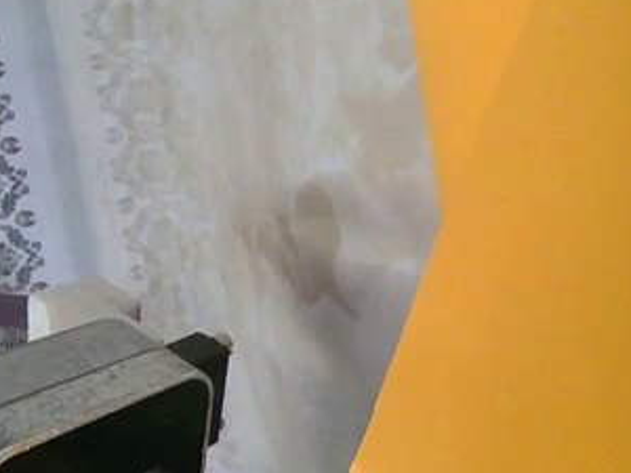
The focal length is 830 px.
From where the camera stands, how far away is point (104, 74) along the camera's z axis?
43.2cm

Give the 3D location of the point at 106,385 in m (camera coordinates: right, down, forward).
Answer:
(-0.031, 0.023, 0.131)

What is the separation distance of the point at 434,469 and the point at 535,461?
1.6 cm

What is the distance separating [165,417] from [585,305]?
0.278ft

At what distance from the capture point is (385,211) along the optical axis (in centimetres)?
14.0

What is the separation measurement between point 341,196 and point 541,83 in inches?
3.36

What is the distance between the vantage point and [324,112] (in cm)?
15.9

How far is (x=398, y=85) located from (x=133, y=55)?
238 millimetres

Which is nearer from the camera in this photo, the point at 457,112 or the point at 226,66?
the point at 457,112

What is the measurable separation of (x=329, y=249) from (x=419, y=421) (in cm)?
8.0

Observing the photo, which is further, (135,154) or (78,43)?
(78,43)

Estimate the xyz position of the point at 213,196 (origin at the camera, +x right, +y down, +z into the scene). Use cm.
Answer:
(-3.0, -1.2, 25.8)

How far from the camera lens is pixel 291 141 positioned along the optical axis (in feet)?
0.594

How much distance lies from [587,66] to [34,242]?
2.275ft

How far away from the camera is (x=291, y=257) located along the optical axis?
0.196 metres

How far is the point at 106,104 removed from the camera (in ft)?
1.459

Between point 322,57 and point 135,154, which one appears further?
point 135,154

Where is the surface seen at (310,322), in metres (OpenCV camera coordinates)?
(-0.001, 0.020, 0.190)

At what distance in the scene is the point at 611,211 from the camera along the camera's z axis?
0.068m

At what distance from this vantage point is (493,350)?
8.1 cm

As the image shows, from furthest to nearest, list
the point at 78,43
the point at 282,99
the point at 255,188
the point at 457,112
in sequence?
1. the point at 78,43
2. the point at 255,188
3. the point at 282,99
4. the point at 457,112

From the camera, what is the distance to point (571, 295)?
72 mm

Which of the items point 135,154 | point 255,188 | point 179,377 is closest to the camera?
point 179,377
